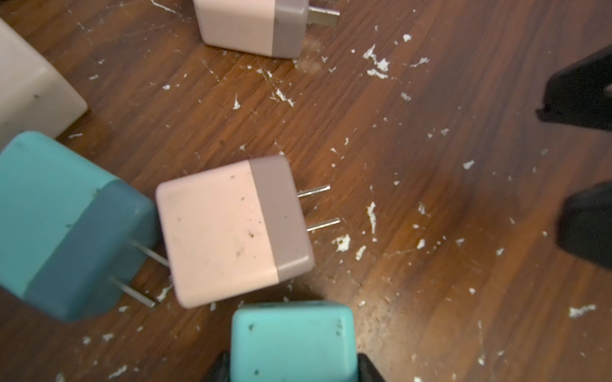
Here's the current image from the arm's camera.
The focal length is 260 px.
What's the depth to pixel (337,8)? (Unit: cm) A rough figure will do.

14cm

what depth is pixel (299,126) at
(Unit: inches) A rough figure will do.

5in

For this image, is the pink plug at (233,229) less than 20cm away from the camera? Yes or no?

yes

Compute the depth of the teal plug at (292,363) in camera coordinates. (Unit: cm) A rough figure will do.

7cm

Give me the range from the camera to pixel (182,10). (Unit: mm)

123mm

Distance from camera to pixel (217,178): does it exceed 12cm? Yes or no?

no

